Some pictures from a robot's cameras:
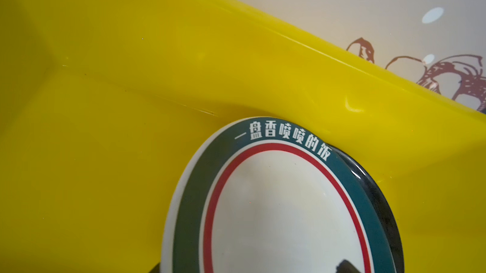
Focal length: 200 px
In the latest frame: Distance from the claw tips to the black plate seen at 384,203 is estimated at 15cm.
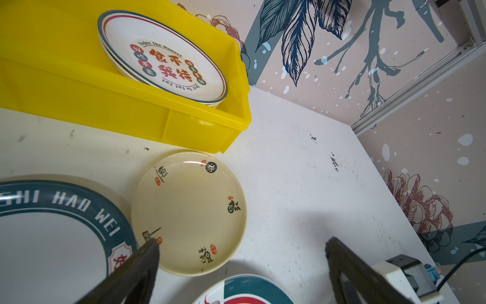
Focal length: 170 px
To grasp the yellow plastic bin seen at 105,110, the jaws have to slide left.
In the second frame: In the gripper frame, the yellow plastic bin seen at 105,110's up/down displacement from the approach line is 3cm up.
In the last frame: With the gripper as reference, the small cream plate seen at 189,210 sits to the left.
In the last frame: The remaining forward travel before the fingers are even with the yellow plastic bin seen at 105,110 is 14cm.
